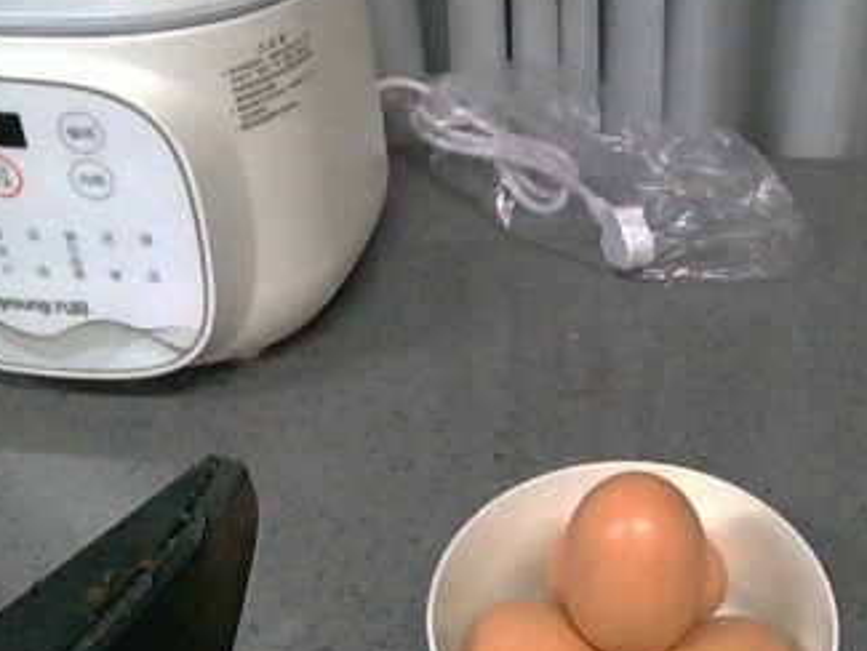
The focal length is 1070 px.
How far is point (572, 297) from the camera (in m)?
0.537
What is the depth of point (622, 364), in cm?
48.8
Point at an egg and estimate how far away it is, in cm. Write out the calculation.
Pixel: (633, 564)
Edges: (576, 625), (693, 508)
Size in pixels = √((693 - 576)² + (625 - 508)²) = 165 px
True size ≈ 4.7 cm
Depth = focal length · true size / size in pixels = 1070 · 4.7 / 165 = 30.5 cm
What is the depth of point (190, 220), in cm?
40.0
